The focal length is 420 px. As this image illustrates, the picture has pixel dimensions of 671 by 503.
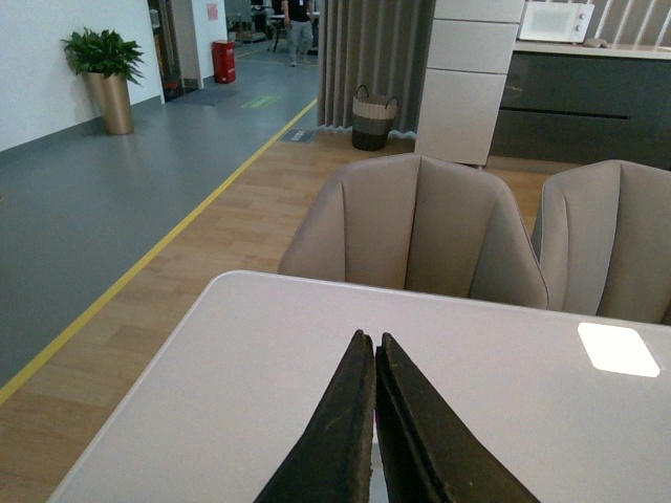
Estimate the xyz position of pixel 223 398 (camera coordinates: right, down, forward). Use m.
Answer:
(-0.138, 0.176, 0.516)

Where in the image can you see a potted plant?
(103, 58)

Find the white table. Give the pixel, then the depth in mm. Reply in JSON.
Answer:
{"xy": [503, 389], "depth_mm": 542}

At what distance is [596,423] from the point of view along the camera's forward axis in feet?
1.638

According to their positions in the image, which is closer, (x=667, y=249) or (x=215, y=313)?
(x=215, y=313)

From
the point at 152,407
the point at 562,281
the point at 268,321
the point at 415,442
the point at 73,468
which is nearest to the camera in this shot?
the point at 415,442

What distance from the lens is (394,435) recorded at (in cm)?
7.7

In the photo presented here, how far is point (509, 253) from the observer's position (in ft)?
2.401

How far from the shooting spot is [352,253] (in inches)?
32.02

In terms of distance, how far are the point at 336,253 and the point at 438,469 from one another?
74.0 centimetres

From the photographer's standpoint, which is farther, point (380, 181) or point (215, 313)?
point (380, 181)

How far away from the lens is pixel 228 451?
0.456m

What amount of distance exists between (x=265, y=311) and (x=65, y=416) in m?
1.055

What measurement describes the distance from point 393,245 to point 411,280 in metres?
0.086

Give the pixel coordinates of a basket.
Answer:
(374, 116)

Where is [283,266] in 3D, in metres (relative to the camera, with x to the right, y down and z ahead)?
(-0.094, 0.018, 0.769)

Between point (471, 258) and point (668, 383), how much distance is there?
345mm

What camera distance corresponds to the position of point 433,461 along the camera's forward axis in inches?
2.43

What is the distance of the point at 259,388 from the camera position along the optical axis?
533 millimetres

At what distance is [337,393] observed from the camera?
0.249 ft
